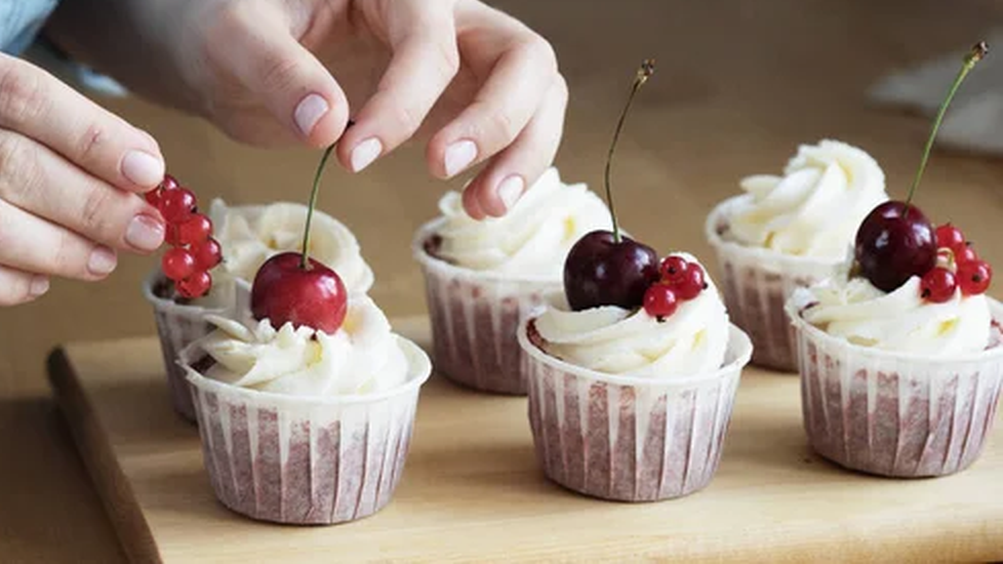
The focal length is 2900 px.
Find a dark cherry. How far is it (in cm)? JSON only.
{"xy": [608, 271], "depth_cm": 80.5}
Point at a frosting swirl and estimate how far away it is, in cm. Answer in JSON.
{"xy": [308, 355], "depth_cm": 77.7}
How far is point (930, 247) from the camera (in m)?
0.815
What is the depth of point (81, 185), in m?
0.730
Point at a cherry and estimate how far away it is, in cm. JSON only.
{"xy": [300, 282], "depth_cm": 78.0}
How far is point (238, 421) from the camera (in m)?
0.775
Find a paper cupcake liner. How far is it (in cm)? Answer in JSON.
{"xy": [306, 448], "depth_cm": 77.5}
